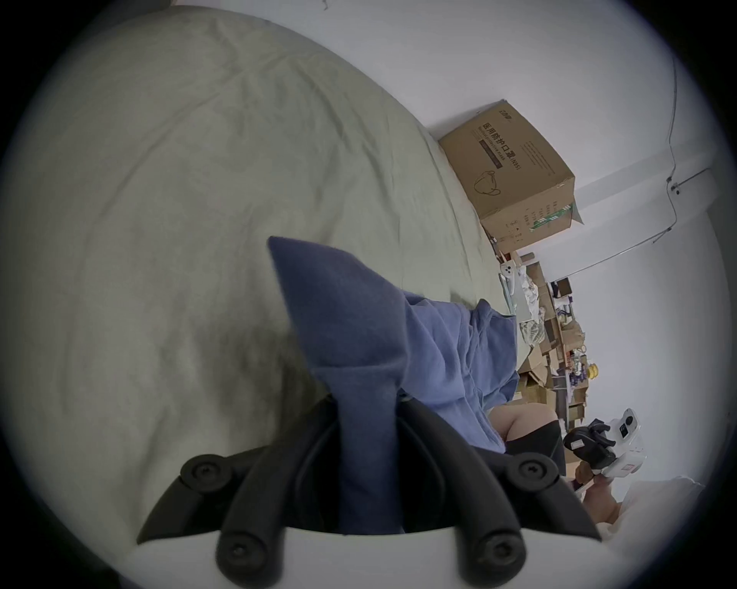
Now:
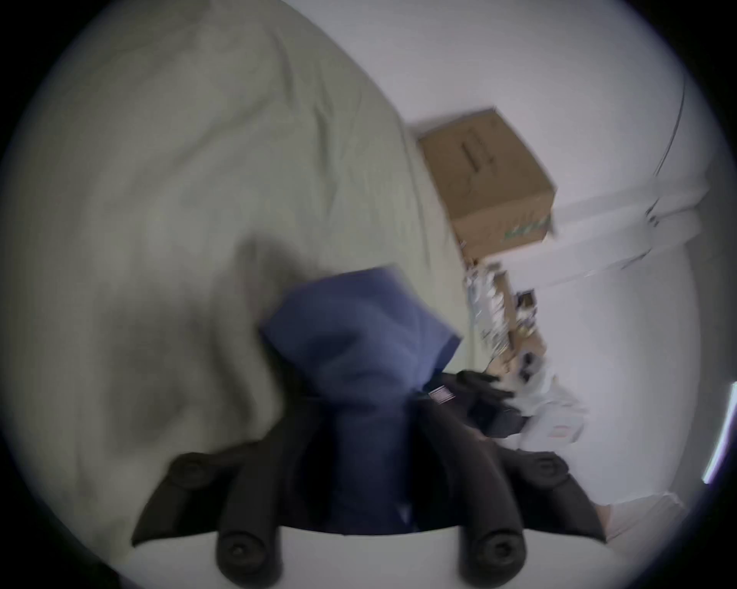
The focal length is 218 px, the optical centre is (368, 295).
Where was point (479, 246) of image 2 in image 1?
[509, 241]
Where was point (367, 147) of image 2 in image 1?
[406, 170]
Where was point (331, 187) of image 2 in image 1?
[395, 218]
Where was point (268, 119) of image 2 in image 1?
[344, 170]
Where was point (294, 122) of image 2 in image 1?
[358, 167]
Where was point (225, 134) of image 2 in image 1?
[326, 190]
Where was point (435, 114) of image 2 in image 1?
[451, 116]
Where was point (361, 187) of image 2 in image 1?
[411, 211]
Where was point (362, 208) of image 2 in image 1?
[416, 228]
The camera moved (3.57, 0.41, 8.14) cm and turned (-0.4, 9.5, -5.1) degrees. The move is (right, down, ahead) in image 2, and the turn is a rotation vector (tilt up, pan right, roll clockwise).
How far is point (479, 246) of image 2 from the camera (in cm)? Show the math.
In image 1: (509, 241)
Lens distortion: too large to triangulate
Estimated depth ≈ 105.6 cm
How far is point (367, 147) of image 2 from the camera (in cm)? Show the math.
In image 1: (406, 170)
Lens distortion: too large to triangulate
Estimated depth ≈ 33.2 cm
